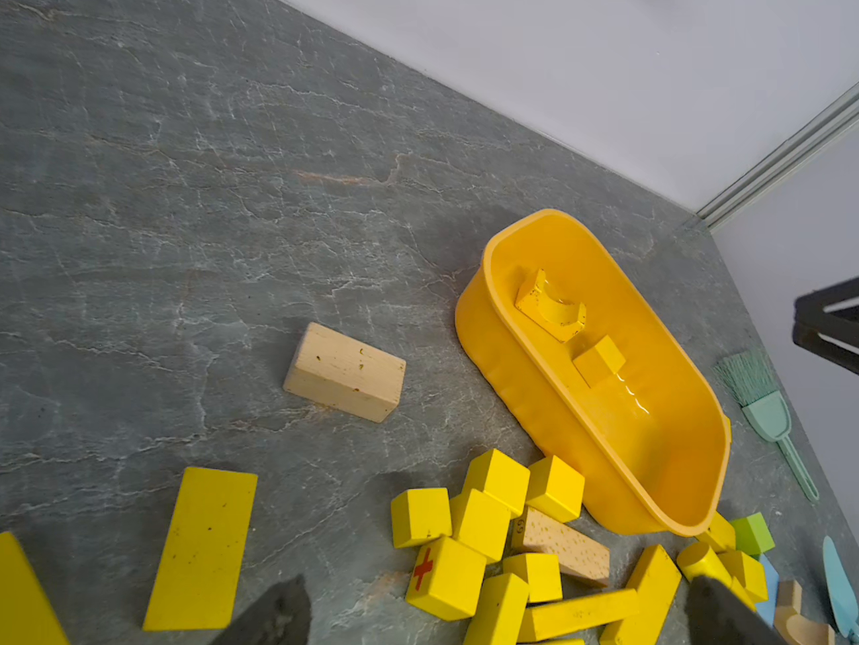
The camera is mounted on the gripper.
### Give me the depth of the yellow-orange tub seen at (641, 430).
41.7 centimetres.

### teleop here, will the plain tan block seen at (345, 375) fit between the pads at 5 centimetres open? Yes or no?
yes

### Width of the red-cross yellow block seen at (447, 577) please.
Something like 3.7 centimetres.

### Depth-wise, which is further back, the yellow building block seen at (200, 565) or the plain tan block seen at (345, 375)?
The plain tan block is the farther one.

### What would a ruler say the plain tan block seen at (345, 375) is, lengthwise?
Best guess, 6.0 centimetres.

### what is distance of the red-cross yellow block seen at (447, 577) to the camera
I'd estimate 23.0 centimetres.

